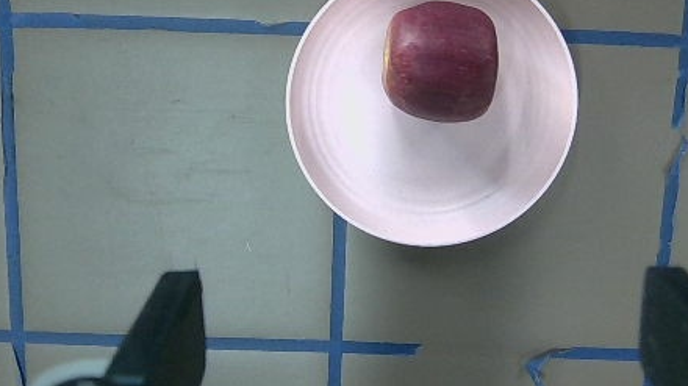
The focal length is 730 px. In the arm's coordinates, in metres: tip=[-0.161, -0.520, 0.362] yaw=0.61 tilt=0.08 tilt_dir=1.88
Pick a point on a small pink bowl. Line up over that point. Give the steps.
Small pink bowl: pixel (419, 183)
Going straight down, the gripper lands at: (384, 98)
Offset right in the picture ≈ 0.025 m
Offset up in the picture ≈ -0.062 m
Picture right, in the arm's axes = (cos(yaw), sin(yaw)) = (cos(0.61), sin(0.61)) = (0.820, 0.573)
Picture up, in the arm's axes = (-sin(yaw), cos(yaw)) = (-0.573, 0.820)
Move = offset right × picture right + offset up × picture up = 0.025 × (0.820, 0.573) + (-0.062) × (-0.573, 0.820) = (0.056, -0.037) m
Target = tip + move = (-0.161, -0.520) + (0.056, -0.037) = (-0.105, -0.557) m
Distance to move = √(0.056² + (-0.037)²) = 0.067 m
Lined up before moving (within 0.02 m)? 0.067 ≥ 0.02, so no
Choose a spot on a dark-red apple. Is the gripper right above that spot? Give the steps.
Dark-red apple: pixel (440, 55)
Going straight down, the gripper lands at: (384, 98)
Offset right in the picture ≈ 0.032 m
Offset up in the picture ≈ 0.034 m
Picture right, in the arm's axes = (cos(yaw), sin(yaw)) = (cos(0.61), sin(0.61)) = (0.820, 0.573)
Picture up, in the arm's axes = (-sin(yaw), cos(yaw)) = (-0.573, 0.820)
Move = offset right × picture right + offset up × picture up = 0.032 × (0.820, 0.573) + 0.034 × (-0.573, 0.820) = (0.007, 0.046) m
Target = tip + move = (-0.161, -0.520) + (0.007, 0.046) = (-0.154, -0.474) m
Distance to move = √(0.007² + 0.046²) = 0.047 m
Lined up (within 0.02 m)? 0.047 ≥ 0.02, so no
